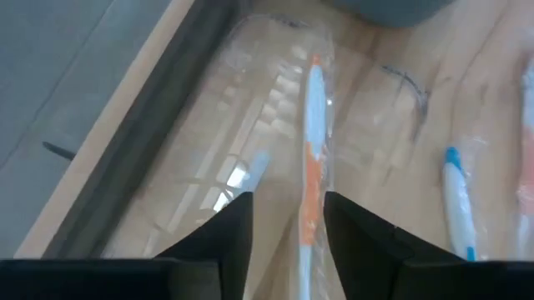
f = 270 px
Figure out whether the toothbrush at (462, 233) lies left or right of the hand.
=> right
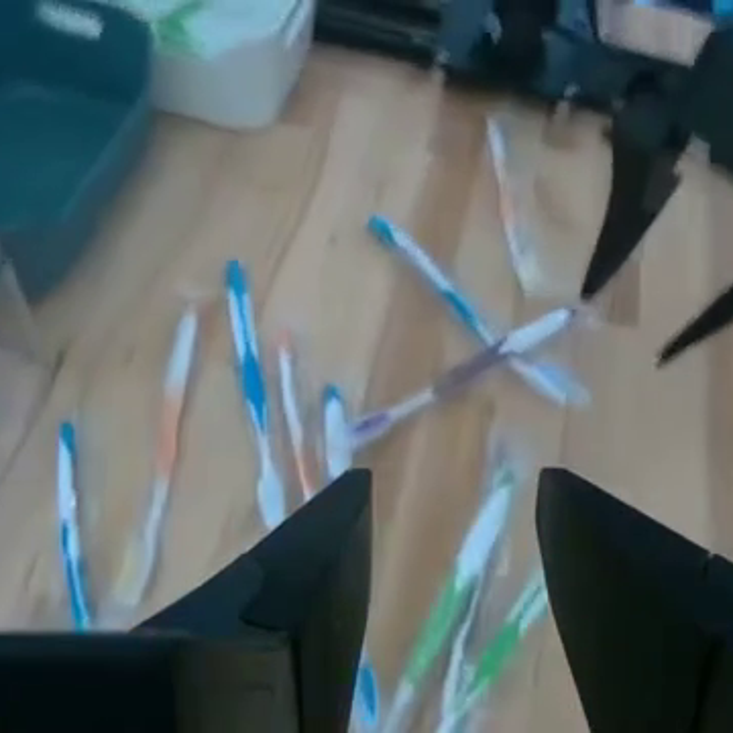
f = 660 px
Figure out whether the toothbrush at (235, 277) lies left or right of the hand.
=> left
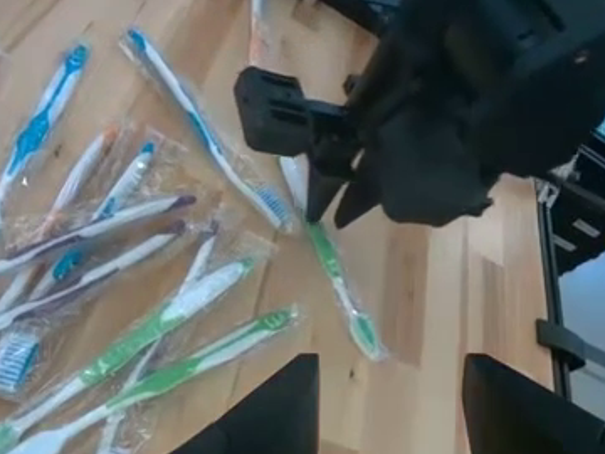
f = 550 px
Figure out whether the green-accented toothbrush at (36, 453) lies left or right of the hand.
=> left
